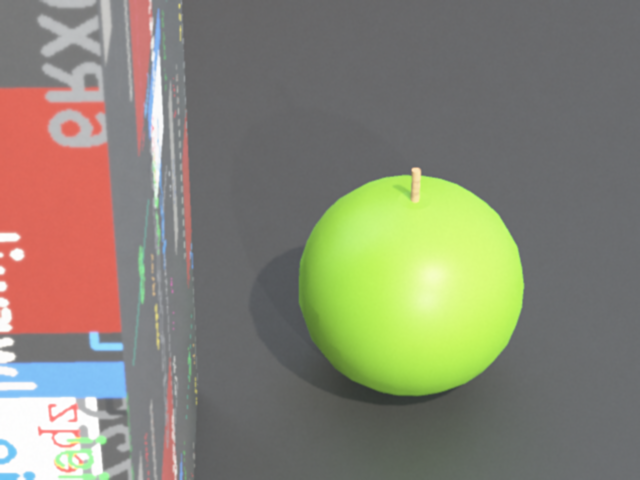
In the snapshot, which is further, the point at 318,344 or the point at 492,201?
the point at 492,201

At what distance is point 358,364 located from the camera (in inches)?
19.11

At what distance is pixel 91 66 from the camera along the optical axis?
0.731 ft

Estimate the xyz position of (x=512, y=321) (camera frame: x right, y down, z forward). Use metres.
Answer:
(0.055, 0.023, 0.492)

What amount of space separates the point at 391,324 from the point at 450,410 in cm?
4.5

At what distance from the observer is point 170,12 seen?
1.260ft

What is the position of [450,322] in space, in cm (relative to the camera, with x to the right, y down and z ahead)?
(3.6, 2.3, 47.4)

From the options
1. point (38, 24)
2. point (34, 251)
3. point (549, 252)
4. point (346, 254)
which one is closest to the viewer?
point (38, 24)

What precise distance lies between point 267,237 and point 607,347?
12.1 centimetres

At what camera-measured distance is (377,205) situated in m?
0.486

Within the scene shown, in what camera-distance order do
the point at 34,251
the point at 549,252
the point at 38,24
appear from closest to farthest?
the point at 38,24 < the point at 34,251 < the point at 549,252

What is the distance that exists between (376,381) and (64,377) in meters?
0.242

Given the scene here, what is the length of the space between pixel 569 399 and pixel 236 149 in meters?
0.171

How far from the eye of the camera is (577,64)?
671 millimetres

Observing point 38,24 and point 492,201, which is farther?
point 492,201

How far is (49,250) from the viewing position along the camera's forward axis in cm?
24.0

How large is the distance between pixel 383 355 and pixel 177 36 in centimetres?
11.7

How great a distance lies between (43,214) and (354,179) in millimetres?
371

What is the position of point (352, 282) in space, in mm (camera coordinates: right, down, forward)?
(9, 12, 476)

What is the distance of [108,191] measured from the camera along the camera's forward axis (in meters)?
0.234

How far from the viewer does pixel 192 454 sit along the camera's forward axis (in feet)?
1.549

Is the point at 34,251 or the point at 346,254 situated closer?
the point at 34,251

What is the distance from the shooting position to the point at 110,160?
0.768 feet
